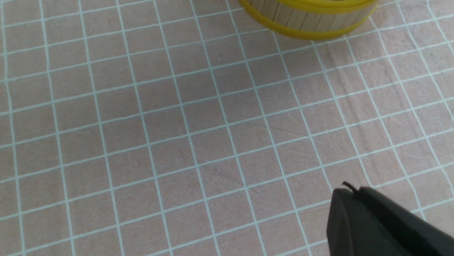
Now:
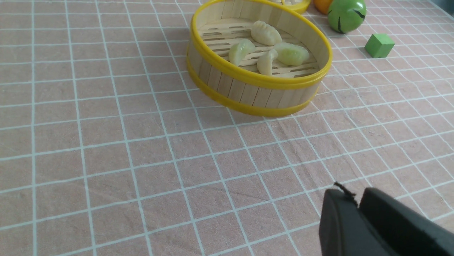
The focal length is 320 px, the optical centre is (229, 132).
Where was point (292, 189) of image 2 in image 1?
[332, 123]
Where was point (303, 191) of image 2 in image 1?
[344, 126]
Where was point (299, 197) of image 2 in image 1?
[338, 132]
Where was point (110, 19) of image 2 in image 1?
out of view
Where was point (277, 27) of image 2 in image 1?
out of view
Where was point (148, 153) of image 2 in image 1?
[194, 89]
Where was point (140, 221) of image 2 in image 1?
[191, 155]
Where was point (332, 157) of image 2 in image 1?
[382, 86]
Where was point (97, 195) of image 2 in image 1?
[153, 131]
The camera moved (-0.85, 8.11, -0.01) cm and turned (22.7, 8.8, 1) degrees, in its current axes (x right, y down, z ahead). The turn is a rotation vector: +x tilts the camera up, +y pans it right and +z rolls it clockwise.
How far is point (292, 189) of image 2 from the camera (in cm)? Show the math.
In image 1: (332, 123)
Lens distortion: small
With the camera's turn undone = (332, 123) rotated by (-22.7, -8.8, -1) degrees = (285, 252)
Disparity in y = 252 - 189 = 63 px
Pixels from centre = 252 - 132 = 120 px
Depth = (focal length * move down - pixels from centre * move ahead) / disparity = (320 * 8.11 - 120 * (-0.01)) / 63 = (2595.2 - (-1.2)) / 63 = 2596.4 / 63 = 41.2 cm
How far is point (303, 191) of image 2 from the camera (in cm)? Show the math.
In image 1: (344, 126)
Lens distortion: small
With the camera's turn undone = (344, 126) rotated by (-22.7, -8.8, -1) degrees = (298, 255)
Disparity in y = 255 - 191 = 64 px
Pixels from centre = 255 - 132 = 123 px
Depth = (focal length * move down - pixels from centre * move ahead) / disparity = (320 * 8.11 - 123 * (-0.01)) / 64 = (2595.2 - (-1.23)) / 64 = 2596.43 / 64 = 40.6 cm
